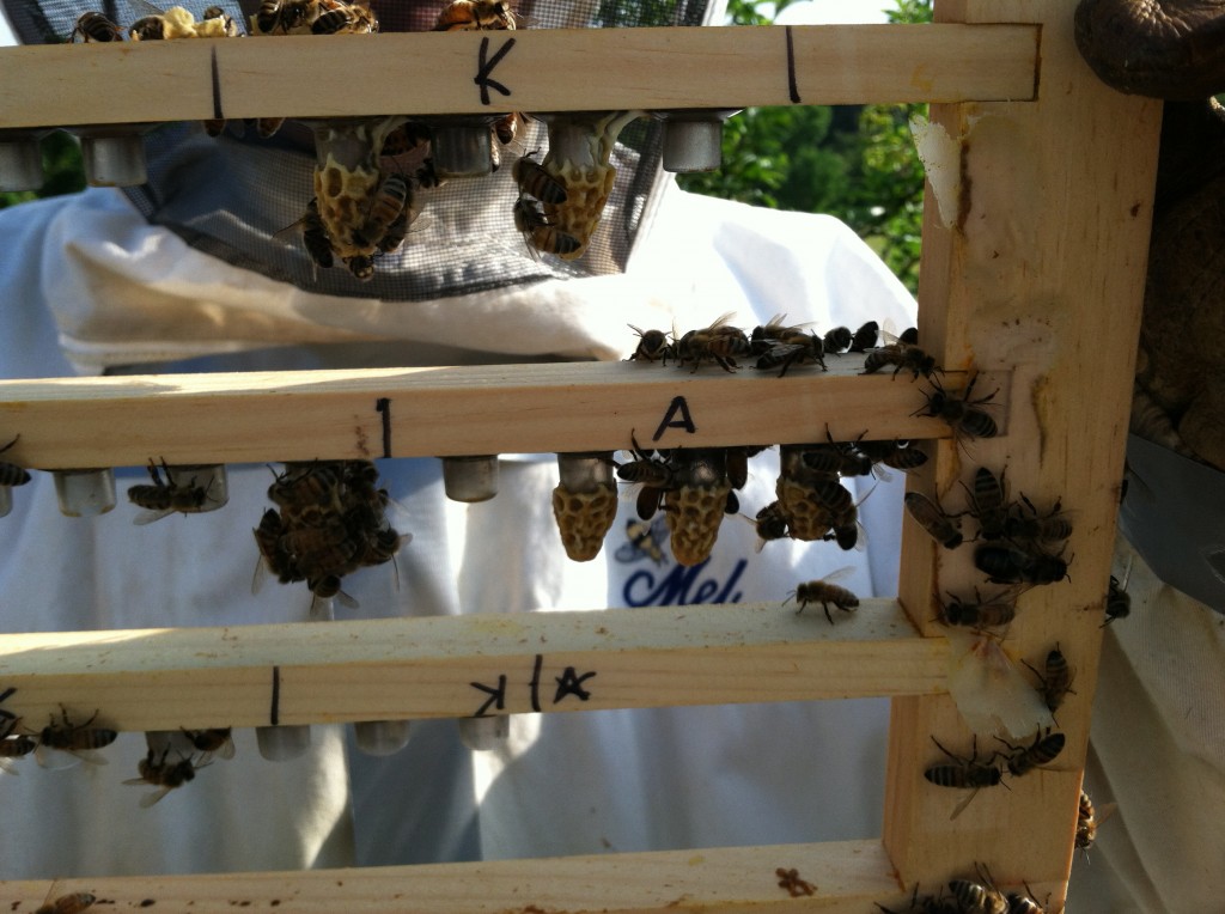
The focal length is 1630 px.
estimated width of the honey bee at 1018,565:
6 mm.
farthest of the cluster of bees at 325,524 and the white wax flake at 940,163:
The cluster of bees.
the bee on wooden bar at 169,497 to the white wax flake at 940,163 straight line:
143 mm.
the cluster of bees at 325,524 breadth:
27 mm.
